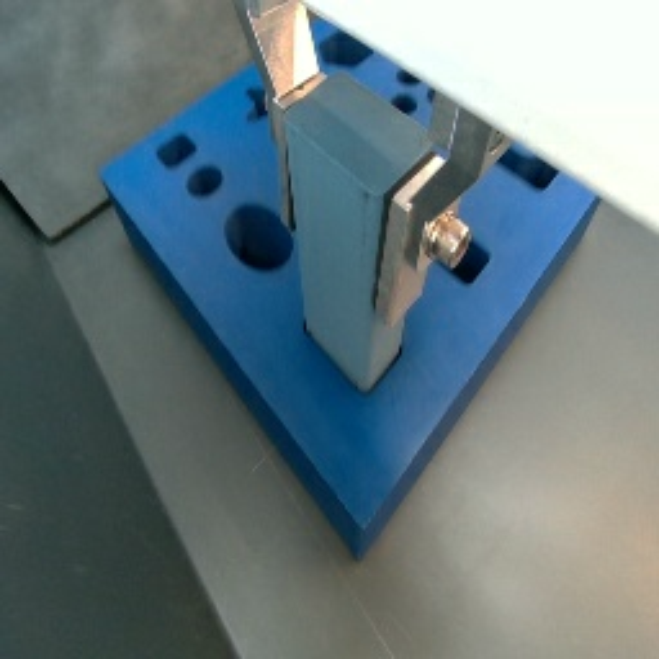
quick check: the spot at pixel (444, 487) or the spot at pixel (269, 269) closer to cam? Reply in plain English.
Of the spot at pixel (444, 487) and the spot at pixel (269, 269), the lower depth value goes to the spot at pixel (444, 487).

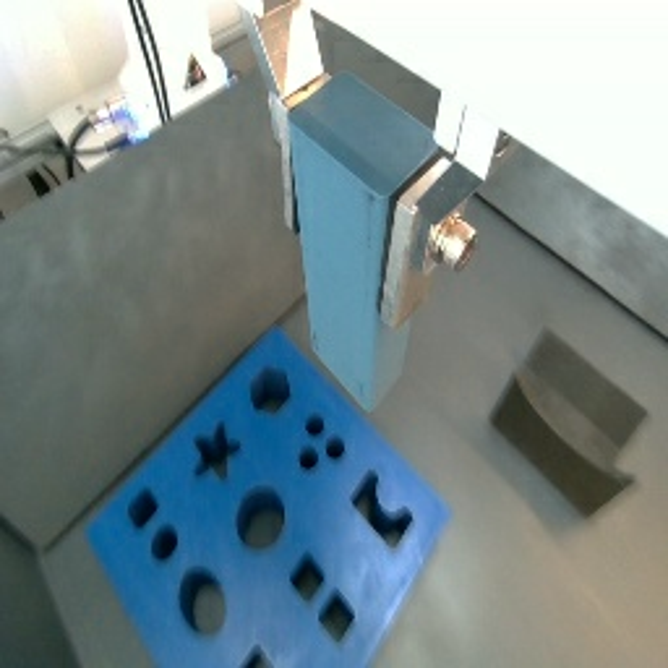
quick check: the spot at pixel (82, 87) or the spot at pixel (183, 157) closer to cam? Reply in plain English.
Of the spot at pixel (82, 87) and the spot at pixel (183, 157), the lower depth value goes to the spot at pixel (183, 157).

